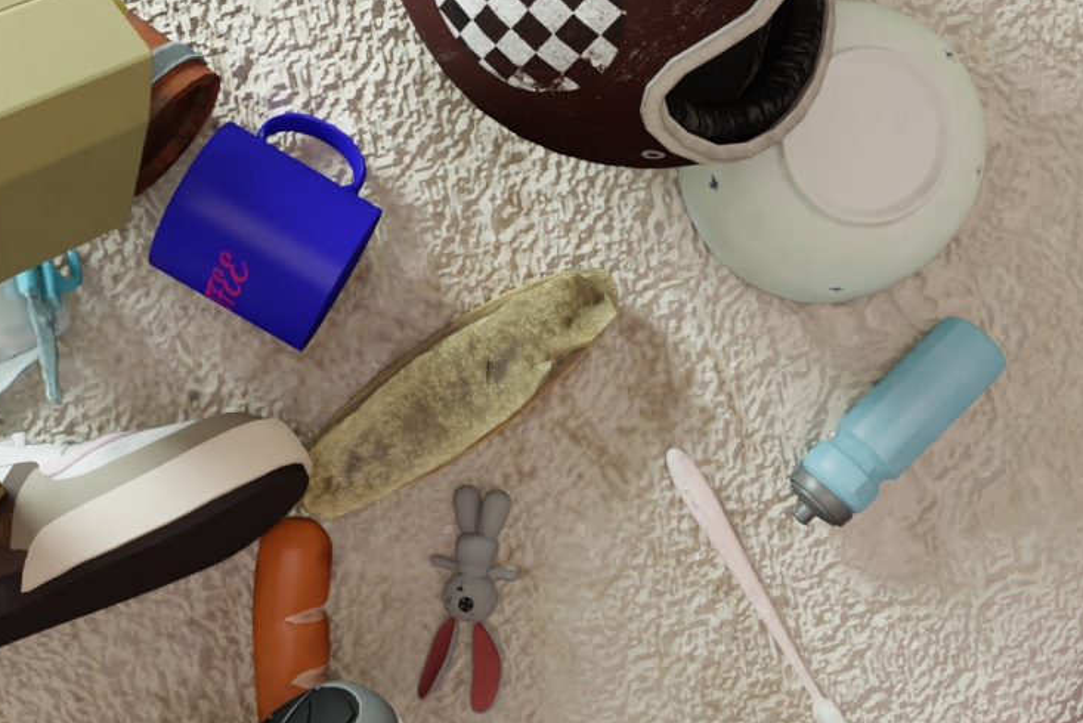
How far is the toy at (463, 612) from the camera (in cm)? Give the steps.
Edges: (506, 491), (471, 709)
Real span parallel to the image plane ≈ 11.2 cm
Apparent span = sqrt((506 - 471)^2 + (709 - 491)^2) = 221 px
Focal length ≈ 1360 px
Depth = focal length * real span / apparent span = 1360 * 11.2 / 221 = 68.9 cm
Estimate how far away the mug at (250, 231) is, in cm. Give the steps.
Edges: (326, 122), (220, 306)
Real span parallel to the image plane ≈ 10.3 cm
Apparent span = sqrt((326 - 220)^2 + (306 - 122)^2) = 212 px
Depth = focal length * real span / apparent span = 1360 * 10.3 / 212 = 66.1 cm
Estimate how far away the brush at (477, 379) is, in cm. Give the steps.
Edges: (300, 503), (615, 286)
Real span parallel to the image plane ≈ 19.1 cm
Apparent span = sqrt((615 - 300)^2 + (503 - 286)^2) = 383 px
Depth = focal length * real span / apparent span = 1360 * 19.1 / 383 = 67.8 cm
